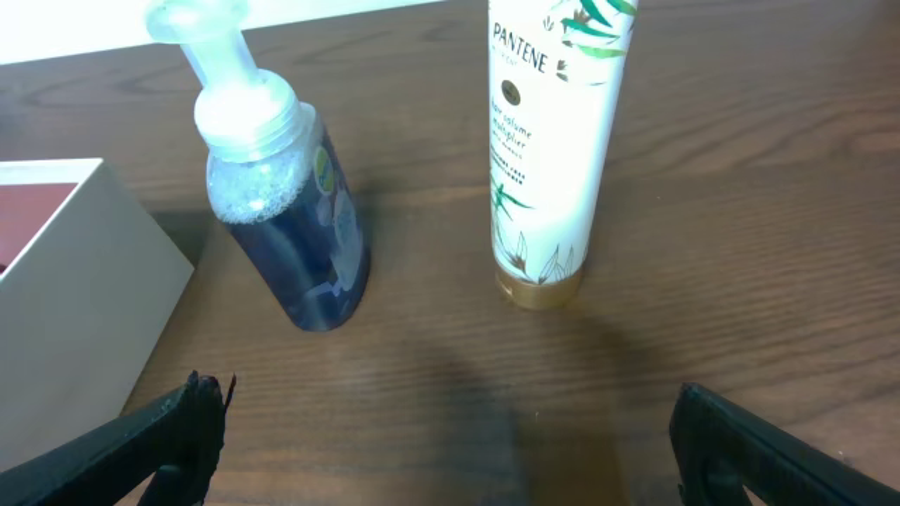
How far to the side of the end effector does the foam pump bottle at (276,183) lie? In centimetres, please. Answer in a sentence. Lining my fingers up with the foam pump bottle at (276,183) takes a sideways move of 7.1 centimetres left.
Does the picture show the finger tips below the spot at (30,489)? No.
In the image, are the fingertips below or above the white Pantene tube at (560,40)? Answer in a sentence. The fingertips appear below the white Pantene tube at (560,40) in the image.
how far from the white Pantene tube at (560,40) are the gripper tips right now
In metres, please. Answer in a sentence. The white Pantene tube at (560,40) lies roughly 0.113 metres from the fingertips.
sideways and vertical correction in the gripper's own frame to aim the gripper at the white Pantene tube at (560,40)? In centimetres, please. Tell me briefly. Move the gripper 3.4 centimetres right and 7.2 centimetres up.
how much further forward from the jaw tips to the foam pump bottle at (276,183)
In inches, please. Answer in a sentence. The foam pump bottle at (276,183) lies ahead of the gripper tips, along the gripper axis, by 4.4 inches.
